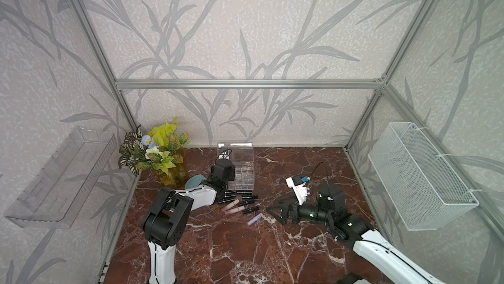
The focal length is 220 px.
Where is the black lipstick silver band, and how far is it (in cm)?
(247, 211), 96.7 cm
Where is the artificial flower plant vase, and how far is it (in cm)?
(160, 149), 90.8 cm
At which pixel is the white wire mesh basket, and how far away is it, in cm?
(429, 196), 61.7 cm
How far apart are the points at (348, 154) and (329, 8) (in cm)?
75.1
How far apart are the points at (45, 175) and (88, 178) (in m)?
0.13
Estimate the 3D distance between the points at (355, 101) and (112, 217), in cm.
127.5
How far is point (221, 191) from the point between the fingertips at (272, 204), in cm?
18.3
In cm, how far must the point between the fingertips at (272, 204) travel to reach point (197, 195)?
26.1
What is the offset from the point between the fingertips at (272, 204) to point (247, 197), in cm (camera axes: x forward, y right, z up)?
27.2, -7.0, -1.5
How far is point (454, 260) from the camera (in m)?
0.68
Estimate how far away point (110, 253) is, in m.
0.88
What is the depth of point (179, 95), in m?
1.03
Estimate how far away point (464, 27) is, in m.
0.65
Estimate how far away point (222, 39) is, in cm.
84.6
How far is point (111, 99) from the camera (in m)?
0.97
